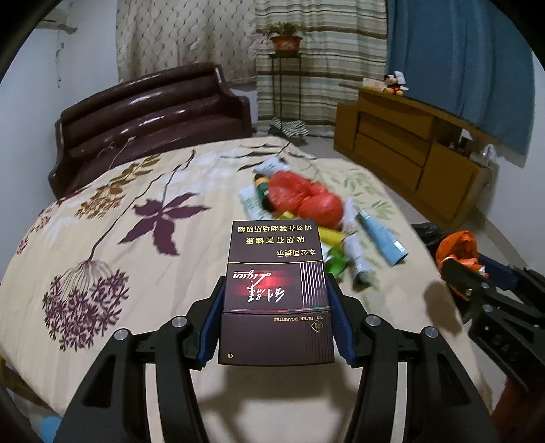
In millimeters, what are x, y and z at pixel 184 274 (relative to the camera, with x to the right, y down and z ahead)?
(-88, 44, 187)

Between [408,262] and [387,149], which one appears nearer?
[408,262]

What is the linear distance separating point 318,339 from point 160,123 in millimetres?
2138

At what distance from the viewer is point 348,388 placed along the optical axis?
0.355ft

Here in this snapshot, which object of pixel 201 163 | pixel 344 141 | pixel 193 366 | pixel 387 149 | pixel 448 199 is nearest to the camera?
pixel 193 366

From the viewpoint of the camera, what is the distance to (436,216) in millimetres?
1044

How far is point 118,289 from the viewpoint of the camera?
16.5 centimetres

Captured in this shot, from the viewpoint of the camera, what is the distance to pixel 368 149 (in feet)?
4.832

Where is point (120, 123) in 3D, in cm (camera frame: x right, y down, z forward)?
(-149.1, -101.5, 140.3)

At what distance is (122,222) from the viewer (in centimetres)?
24.5

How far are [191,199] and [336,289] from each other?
24.2cm

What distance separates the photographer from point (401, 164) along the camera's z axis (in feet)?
3.939

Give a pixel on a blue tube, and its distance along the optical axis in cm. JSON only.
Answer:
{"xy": [383, 238], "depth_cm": 19.9}

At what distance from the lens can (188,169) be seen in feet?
1.205

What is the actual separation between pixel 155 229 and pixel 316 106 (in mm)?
2209

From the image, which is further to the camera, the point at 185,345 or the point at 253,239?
the point at 253,239

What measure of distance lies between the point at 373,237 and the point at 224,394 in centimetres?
20.3

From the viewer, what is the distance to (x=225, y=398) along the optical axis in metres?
0.105
